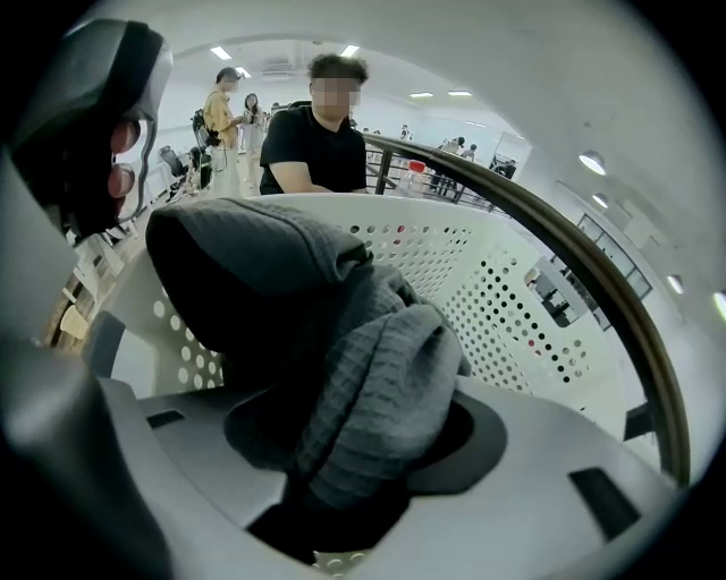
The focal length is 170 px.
Based on this photo, what's the distance between the basket wall at x=512, y=300 and the point at x=482, y=173?
1. 40.9 cm
2. 59.1 cm
=> 1.
Distance of the point at x=473, y=225 from the lens?
1. 38.6 cm
2. 55.0 cm
3. 19.0 cm
4. 27.1 cm
=> 3.
what's the real distance the point at x=470, y=224 to the point at x=404, y=148
1. 70.1 cm
2. 37.3 cm
=> 1.
